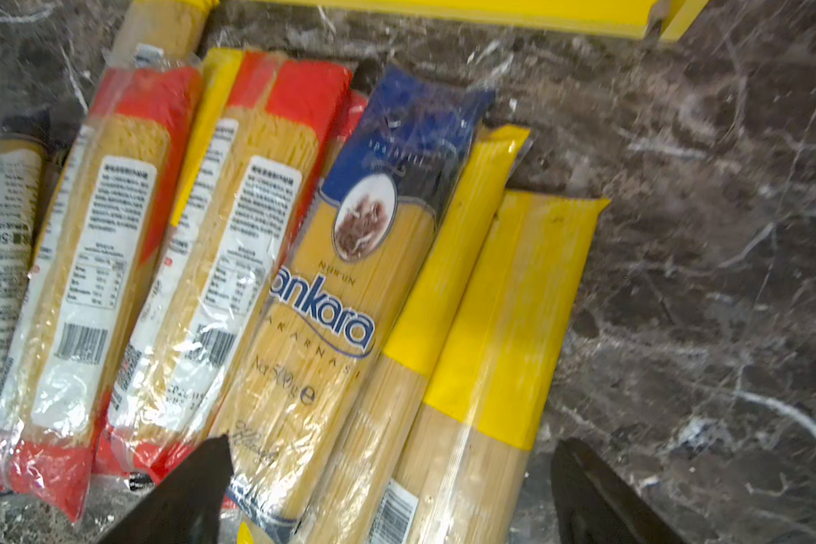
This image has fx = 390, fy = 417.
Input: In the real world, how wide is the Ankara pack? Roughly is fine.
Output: My estimate is 8 cm.
